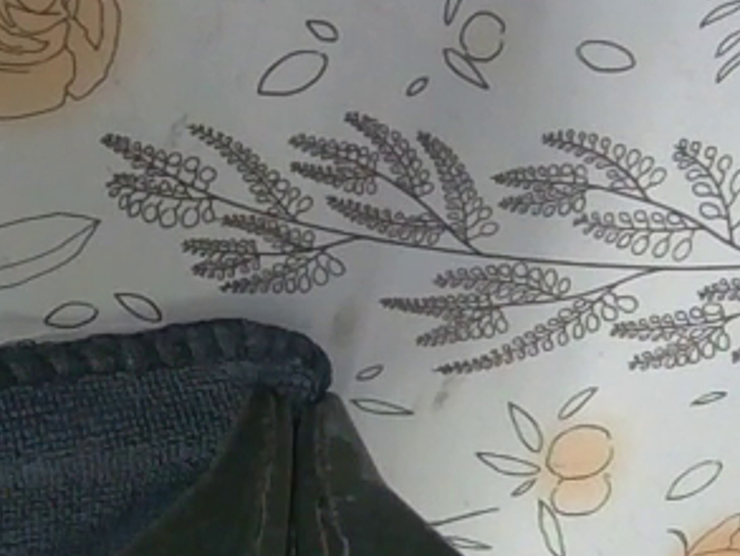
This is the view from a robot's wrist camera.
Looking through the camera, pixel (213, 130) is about 13.3 centimetres away.
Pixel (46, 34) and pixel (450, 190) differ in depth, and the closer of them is pixel (46, 34).
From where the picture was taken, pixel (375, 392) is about 15.6 centimetres away.
